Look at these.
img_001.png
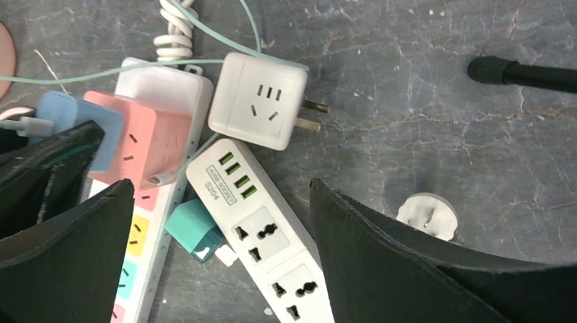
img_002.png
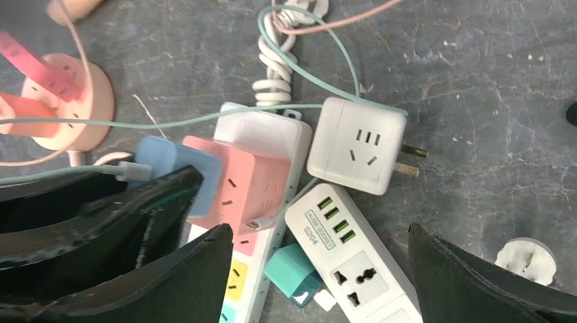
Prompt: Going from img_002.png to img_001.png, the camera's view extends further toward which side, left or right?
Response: right

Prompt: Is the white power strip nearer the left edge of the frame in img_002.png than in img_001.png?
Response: no

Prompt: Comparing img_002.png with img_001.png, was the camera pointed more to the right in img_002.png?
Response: no

